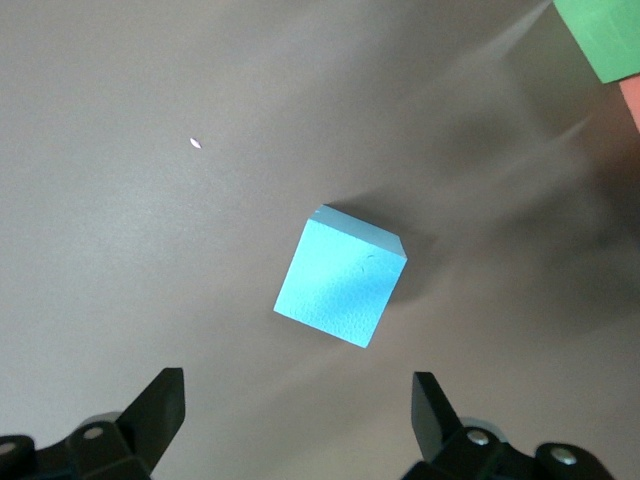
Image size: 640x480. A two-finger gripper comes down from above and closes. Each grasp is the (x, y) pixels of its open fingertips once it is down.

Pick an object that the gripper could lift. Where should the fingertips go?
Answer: [[283, 246], [400, 293]]

